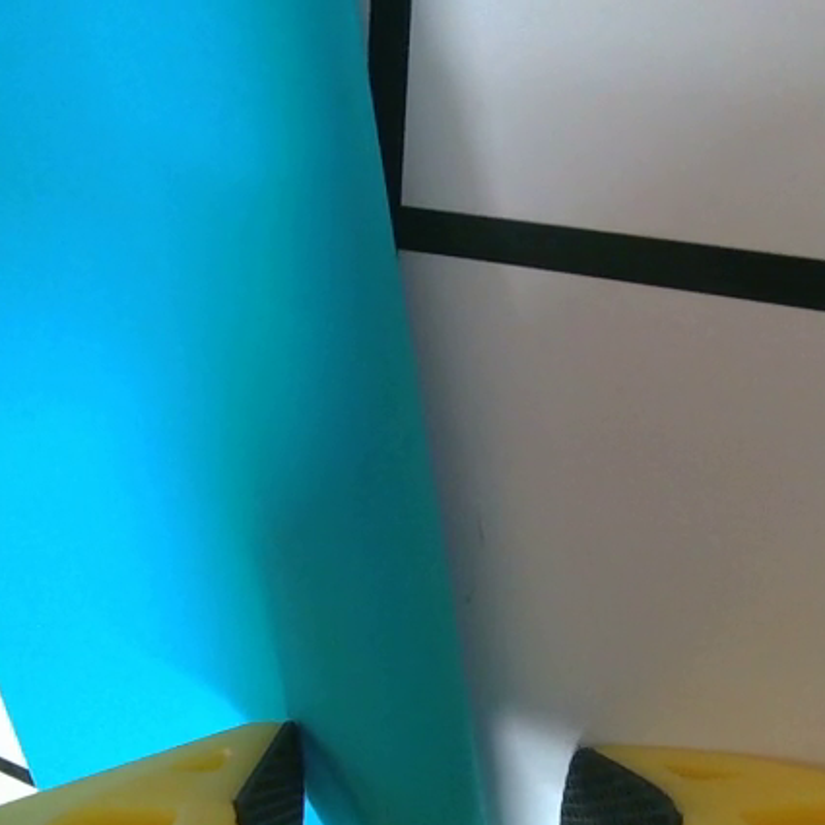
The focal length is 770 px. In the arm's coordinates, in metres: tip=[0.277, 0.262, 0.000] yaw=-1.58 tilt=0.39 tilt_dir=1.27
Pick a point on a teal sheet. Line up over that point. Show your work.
Teal sheet: at (105, 241)
Going straight down, the gripper lands at: (457, 757)
Offset right in the picture: about -0.032 m
Offset up in the picture: about 0.061 m
Picture right, in the arm's axes = (cos(yaw), sin(yaw)) = (cos(-1.58), sin(-1.58)) = (-0.009, -1.000)
Picture up, in the arm's axes = (-sin(yaw), cos(yaw)) = (1.000, -0.009)
Move = offset right * picture right + offset up * picture up = -0.032 * (-0.009, -1.000) + 0.061 * (1.000, -0.009) = (0.061, 0.031) m
New position = tip + move = (0.277, 0.262) + (0.061, 0.031) = (0.338, 0.293) m
Length of the move = sqrt(0.061^2 + 0.031^2) = 0.068 m
Lined up already (within 0.02 m)? 0.068 >= 0.02, so no
